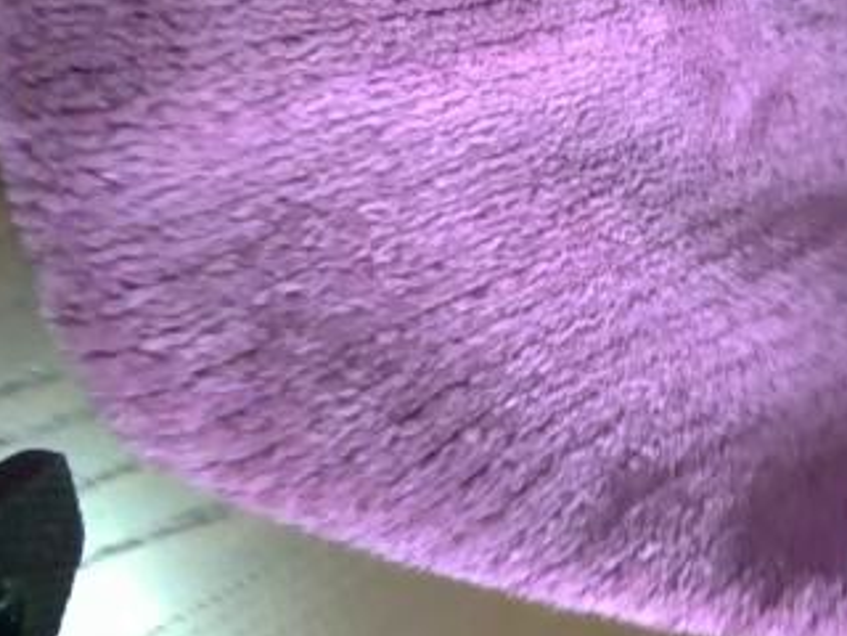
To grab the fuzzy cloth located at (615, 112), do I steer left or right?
Right.
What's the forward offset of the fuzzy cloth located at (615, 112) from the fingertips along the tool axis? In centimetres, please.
~10.0 cm.
